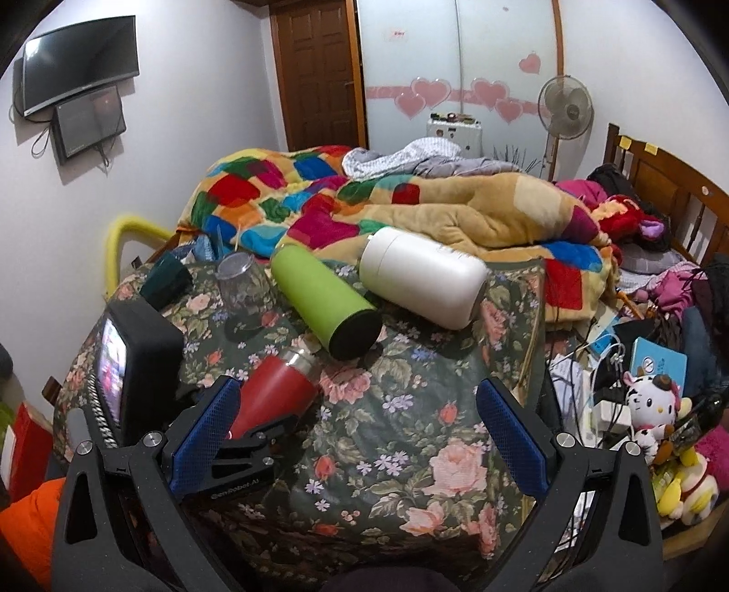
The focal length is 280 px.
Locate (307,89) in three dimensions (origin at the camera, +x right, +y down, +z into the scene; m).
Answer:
(-0.469, -2.075, 2.159)

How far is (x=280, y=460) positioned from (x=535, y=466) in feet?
0.743

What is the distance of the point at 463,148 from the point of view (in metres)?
1.505

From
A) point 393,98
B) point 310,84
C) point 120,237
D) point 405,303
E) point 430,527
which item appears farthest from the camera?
point 310,84

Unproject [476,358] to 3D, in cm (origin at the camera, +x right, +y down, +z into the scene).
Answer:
(12.9, 6.1, 27.8)

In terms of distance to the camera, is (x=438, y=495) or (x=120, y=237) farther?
(x=120, y=237)

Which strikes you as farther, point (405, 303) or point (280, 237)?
point (280, 237)

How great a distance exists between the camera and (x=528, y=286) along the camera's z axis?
407mm

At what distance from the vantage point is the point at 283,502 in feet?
0.641

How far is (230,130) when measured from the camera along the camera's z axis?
1800 mm

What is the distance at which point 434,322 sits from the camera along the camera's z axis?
0.993 ft

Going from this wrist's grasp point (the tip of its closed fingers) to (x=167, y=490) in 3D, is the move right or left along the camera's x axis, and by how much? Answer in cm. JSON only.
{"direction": "left", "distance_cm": 5.0}

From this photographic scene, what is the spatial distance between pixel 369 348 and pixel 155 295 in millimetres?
350

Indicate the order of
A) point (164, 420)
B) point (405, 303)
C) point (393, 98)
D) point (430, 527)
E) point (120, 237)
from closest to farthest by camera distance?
point (164, 420), point (430, 527), point (405, 303), point (120, 237), point (393, 98)

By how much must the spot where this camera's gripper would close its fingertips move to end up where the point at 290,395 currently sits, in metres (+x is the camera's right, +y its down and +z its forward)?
(-0.054, 0.039, 0.086)

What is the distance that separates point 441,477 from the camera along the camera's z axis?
200 mm

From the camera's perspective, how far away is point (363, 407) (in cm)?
25.8

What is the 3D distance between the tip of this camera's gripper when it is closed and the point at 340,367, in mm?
168

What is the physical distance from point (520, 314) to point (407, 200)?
1.562ft

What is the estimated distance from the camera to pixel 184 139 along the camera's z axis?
1.357 meters

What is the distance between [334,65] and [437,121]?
1.359 meters

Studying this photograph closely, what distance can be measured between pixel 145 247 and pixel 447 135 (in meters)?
1.919

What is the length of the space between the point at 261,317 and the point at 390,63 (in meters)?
2.084

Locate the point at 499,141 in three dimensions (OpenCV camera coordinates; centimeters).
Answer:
(106.5, -118.5, 164.9)

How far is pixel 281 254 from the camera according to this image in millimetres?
350

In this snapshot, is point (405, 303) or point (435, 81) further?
point (435, 81)

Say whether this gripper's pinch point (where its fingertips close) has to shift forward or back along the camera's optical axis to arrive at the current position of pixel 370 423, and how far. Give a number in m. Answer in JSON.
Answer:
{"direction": "forward", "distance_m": 0.116}
